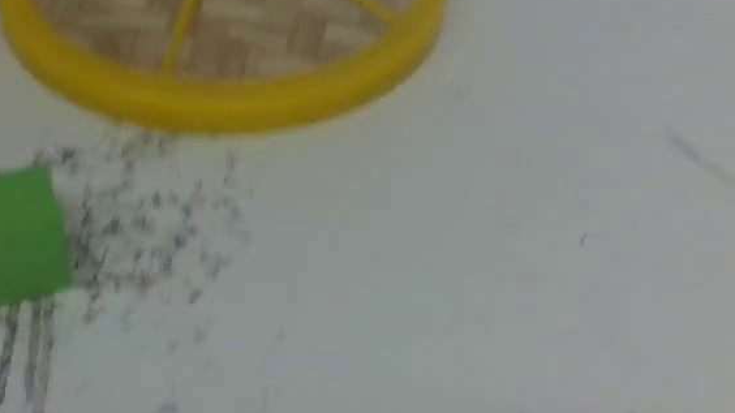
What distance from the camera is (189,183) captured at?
19.19 inches

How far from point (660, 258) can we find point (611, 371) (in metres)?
0.07

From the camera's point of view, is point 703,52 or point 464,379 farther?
point 703,52

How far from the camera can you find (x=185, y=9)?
0.53 m

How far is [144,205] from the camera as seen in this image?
47.6 centimetres

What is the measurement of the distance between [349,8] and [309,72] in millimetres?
46

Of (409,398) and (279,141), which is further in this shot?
(279,141)

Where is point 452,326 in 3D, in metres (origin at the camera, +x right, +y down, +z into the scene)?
(0.031, 0.044, 0.439)

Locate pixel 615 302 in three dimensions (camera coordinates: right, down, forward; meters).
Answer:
(0.092, 0.036, 0.455)

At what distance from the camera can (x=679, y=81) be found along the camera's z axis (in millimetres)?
561

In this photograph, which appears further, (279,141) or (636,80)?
(636,80)

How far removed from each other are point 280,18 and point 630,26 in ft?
0.58

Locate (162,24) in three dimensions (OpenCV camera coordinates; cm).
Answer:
(-9.2, -8.2, 52.6)

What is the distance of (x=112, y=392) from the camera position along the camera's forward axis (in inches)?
15.90

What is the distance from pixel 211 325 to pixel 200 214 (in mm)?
60

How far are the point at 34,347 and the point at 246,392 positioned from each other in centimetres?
7.9

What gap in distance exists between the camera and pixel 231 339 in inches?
16.80

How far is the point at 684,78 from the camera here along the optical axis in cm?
56.3

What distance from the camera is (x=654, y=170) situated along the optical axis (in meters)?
0.51

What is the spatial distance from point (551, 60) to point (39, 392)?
29.2 cm

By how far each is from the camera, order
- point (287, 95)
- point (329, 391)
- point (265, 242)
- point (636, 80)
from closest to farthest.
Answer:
point (329, 391) → point (265, 242) → point (287, 95) → point (636, 80)

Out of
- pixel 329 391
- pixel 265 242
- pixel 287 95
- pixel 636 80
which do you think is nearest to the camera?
pixel 329 391

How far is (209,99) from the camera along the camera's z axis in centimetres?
50.3
